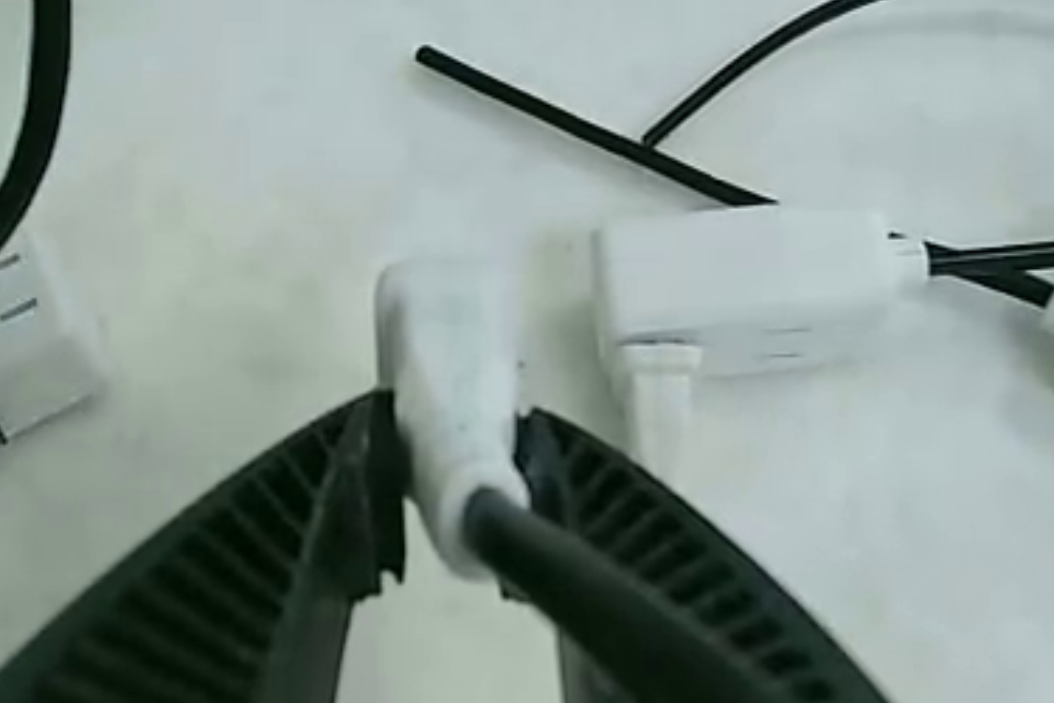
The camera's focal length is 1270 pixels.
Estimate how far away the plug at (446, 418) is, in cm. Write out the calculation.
Actual size ≈ 1.2 cm
Endpoints: (397, 420), (515, 417)
Size in the image = √((515 - 397)² + (420 - 417)²) = 118 px
Depth = focal length · actual size / size in the image = 1270 · 1.2 / 118 = 12.9 cm
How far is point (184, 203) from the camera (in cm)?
26.1
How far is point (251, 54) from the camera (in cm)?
28.2
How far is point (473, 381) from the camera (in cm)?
13.1
